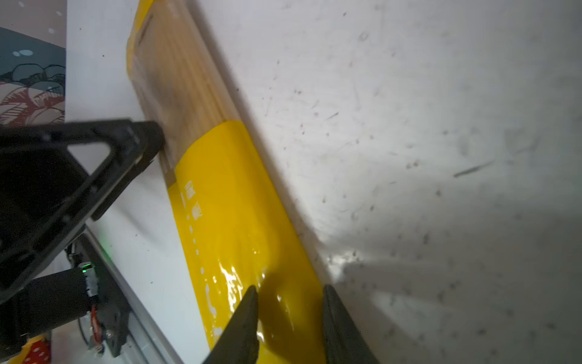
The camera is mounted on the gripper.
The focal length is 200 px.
- depth reading for pixel (263, 213) (inches): 4.1
- depth reading for pixel (83, 36) (inches): 12.4
- pixel (142, 35) z distance from camera (inches): 6.1
- sensor-to-pixel (274, 318) distance (inches): 3.7
- pixel (519, 132) depth (inches): 2.6
- distance camera to pixel (91, 11) (inches): 11.5
